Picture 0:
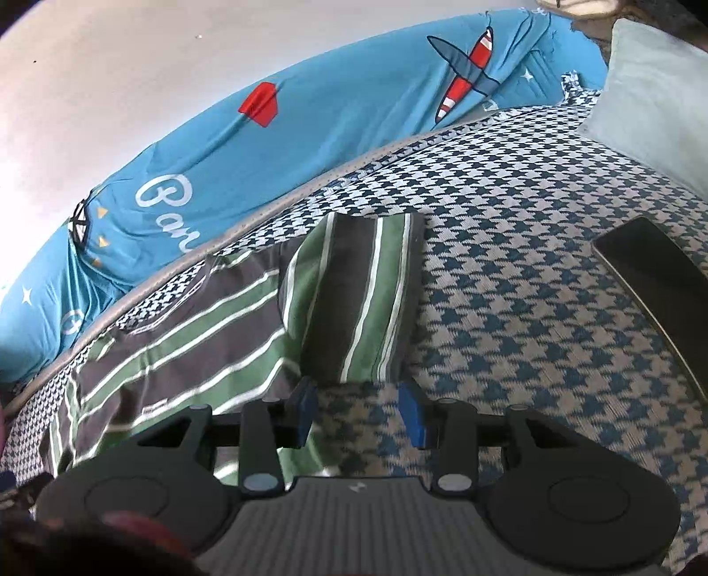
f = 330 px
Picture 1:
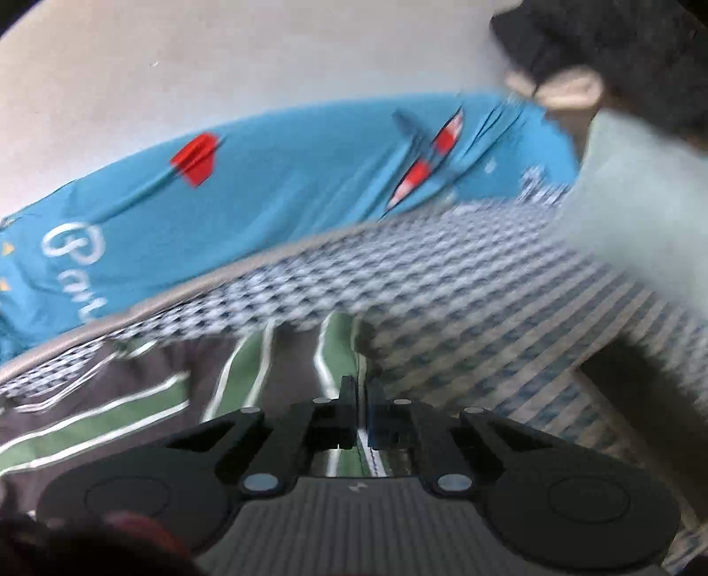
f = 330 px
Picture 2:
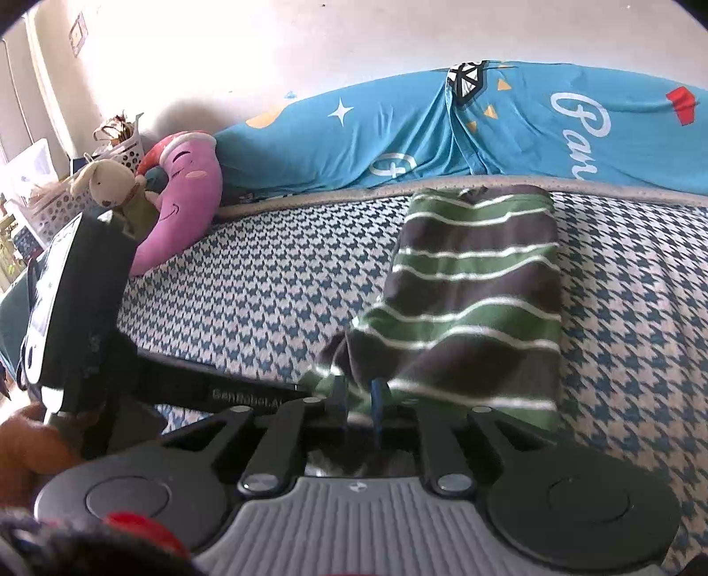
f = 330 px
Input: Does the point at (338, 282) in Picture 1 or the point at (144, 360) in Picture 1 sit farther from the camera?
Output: The point at (338, 282) in Picture 1
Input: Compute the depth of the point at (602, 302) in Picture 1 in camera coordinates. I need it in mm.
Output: 249 mm
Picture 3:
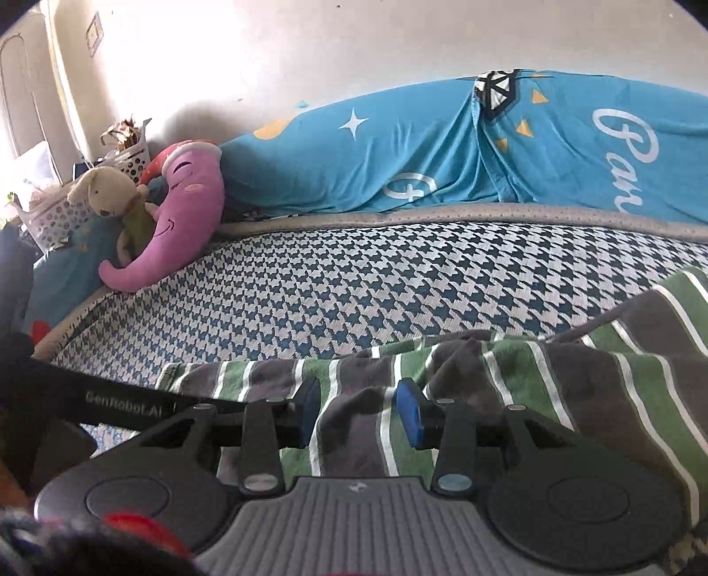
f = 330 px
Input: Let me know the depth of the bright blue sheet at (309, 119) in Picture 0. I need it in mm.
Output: 382 mm
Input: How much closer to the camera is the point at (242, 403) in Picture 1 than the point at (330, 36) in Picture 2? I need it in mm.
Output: 231 mm
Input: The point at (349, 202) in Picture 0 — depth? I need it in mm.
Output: 363 mm
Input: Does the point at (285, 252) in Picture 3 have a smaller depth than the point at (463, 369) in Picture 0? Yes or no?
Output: No
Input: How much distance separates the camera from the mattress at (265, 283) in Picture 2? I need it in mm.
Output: 388 mm
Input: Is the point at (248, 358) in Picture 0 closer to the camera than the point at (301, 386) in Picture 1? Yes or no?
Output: No
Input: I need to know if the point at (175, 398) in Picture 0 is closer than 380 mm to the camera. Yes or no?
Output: Yes
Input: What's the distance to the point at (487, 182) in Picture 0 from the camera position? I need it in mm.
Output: 306 mm
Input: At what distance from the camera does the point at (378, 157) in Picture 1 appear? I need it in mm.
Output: 396 mm
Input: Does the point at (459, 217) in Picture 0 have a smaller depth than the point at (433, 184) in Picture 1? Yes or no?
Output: Yes
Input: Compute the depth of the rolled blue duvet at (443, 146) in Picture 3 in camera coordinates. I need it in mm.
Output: 363 mm
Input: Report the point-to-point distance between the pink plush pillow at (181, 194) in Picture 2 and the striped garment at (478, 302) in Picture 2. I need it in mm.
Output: 512 mm
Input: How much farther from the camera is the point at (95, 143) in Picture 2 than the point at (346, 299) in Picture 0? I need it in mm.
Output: 350 mm
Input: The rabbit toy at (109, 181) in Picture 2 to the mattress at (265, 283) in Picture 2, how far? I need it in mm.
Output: 460 mm
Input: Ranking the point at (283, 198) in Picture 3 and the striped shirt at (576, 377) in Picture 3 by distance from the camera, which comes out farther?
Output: The point at (283, 198) in Picture 3
